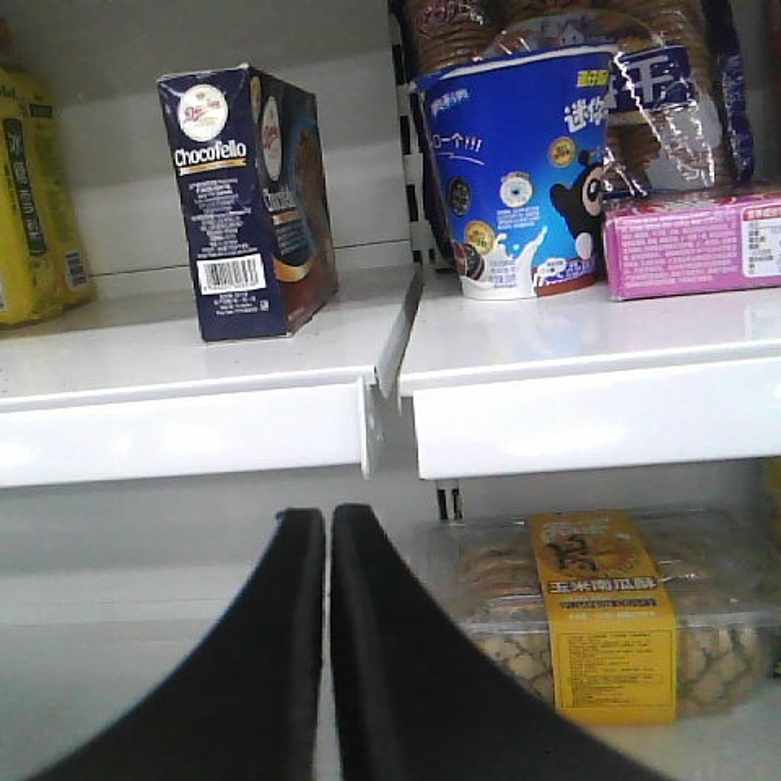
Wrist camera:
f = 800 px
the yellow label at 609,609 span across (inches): 2.8
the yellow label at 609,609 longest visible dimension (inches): 6.0
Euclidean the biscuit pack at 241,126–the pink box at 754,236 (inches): 8.4
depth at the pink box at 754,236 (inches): 12.5
